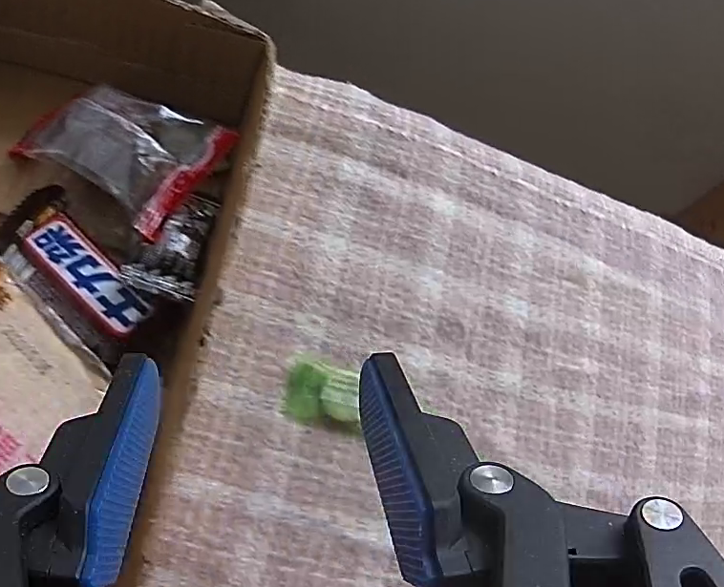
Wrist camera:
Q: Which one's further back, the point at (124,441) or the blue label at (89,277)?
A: blue label at (89,277)
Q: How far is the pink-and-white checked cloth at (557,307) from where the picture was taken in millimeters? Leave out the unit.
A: 292
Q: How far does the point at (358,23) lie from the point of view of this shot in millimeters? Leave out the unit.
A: 705
